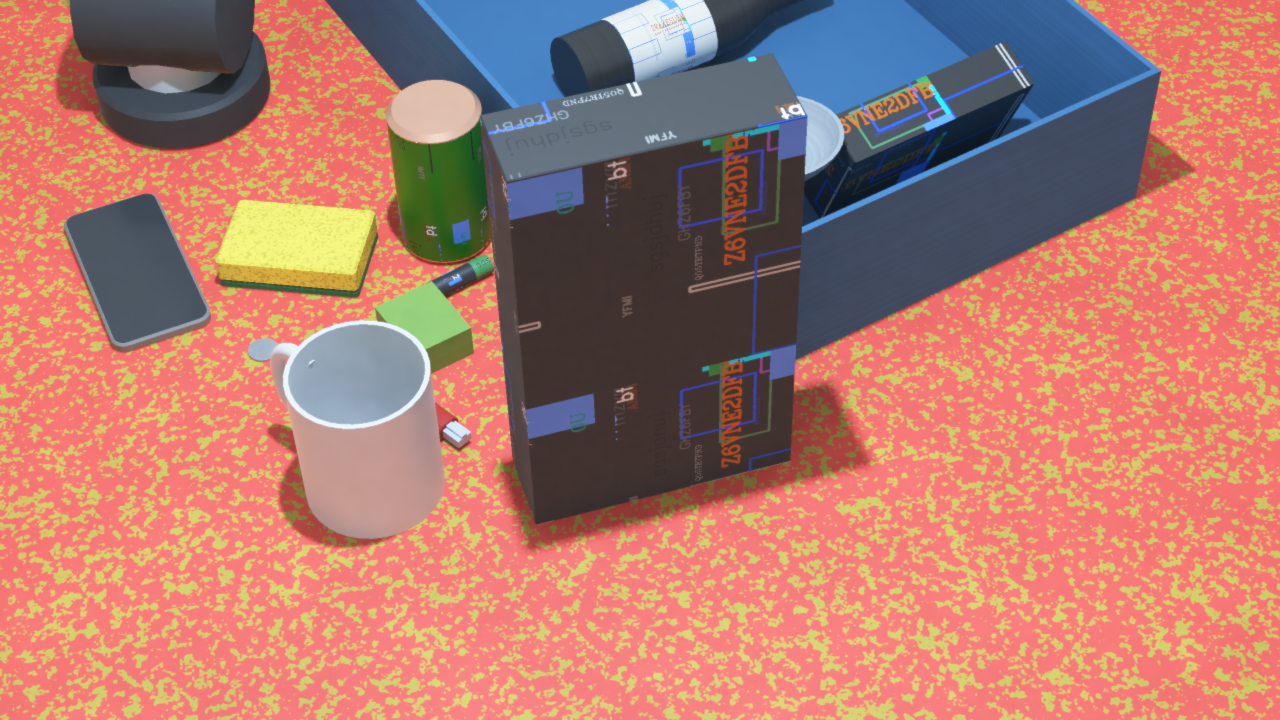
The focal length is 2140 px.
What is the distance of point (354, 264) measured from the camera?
59.44 inches

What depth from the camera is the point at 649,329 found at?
4.199ft

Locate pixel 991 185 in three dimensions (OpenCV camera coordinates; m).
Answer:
(0.241, -0.120, 1.469)

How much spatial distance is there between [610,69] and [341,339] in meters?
0.369

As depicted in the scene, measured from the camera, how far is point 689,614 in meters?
1.329

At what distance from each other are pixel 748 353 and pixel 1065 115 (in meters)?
0.311

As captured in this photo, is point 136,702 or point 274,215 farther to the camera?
point 274,215

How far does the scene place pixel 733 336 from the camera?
130.7 cm

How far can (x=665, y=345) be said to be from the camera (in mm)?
1294

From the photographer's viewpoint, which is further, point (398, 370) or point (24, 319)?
point (24, 319)

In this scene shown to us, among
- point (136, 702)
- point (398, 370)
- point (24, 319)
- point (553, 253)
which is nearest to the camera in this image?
point (553, 253)

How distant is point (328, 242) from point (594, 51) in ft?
0.838

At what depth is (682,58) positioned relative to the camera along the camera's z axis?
5.409ft

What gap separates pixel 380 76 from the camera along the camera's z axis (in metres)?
1.692

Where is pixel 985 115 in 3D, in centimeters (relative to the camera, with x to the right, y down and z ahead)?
(24.9, -17.6, 154.2)

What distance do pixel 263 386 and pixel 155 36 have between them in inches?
11.58

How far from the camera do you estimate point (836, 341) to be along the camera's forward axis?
1486 mm
